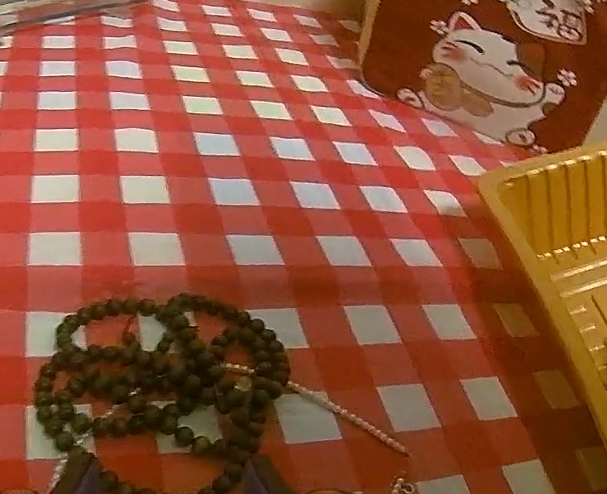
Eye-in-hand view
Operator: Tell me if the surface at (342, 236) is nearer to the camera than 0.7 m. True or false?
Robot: true
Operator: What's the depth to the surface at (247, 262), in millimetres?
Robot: 331 mm
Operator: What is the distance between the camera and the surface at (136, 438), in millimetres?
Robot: 233 mm
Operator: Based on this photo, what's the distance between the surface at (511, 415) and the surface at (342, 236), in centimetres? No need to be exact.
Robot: 14 cm
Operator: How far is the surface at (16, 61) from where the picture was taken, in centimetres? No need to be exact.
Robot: 44 cm
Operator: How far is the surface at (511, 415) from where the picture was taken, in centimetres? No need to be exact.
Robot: 30 cm
